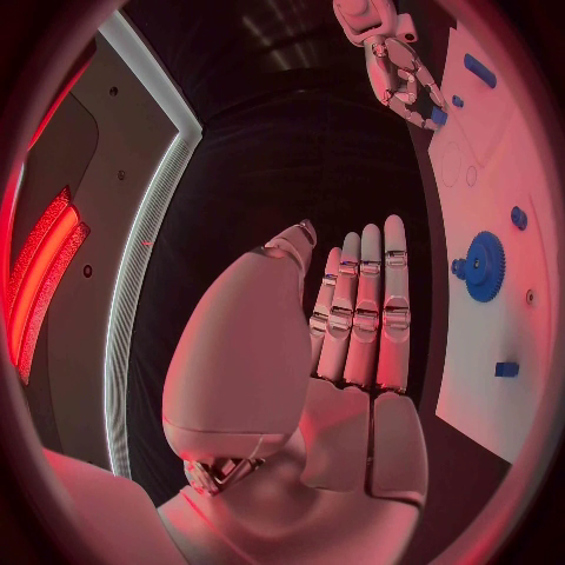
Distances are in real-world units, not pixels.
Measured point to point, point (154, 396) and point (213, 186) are 43 inches apart.
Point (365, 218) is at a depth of 22 inches.
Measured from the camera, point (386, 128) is 24 inches away.
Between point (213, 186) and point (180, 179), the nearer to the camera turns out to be point (213, 186).
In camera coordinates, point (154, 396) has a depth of 26 inches.
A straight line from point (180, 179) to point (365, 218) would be 55 inches long.
